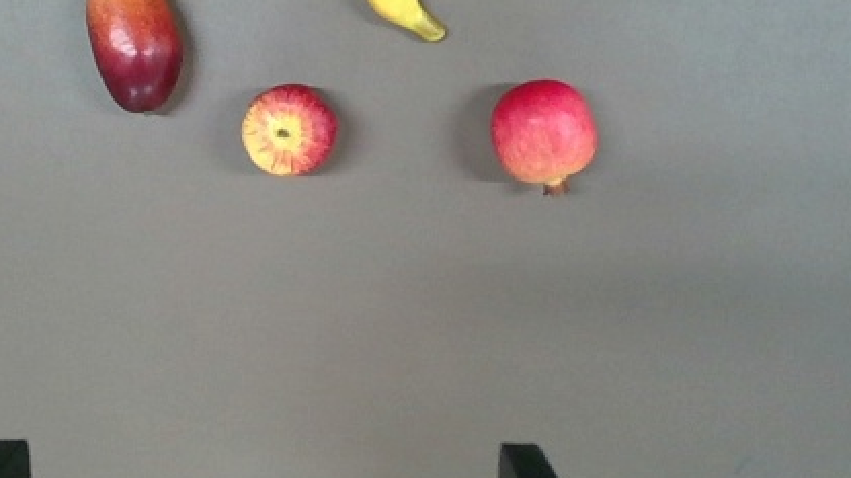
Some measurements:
- If this photo were cropped to just its left half, would most of the apple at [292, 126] survive the crop?
- yes
- Which way, right or left, should you tell someone standing in front of the camera and facing it to turn so the apple is straight ahead?
- right
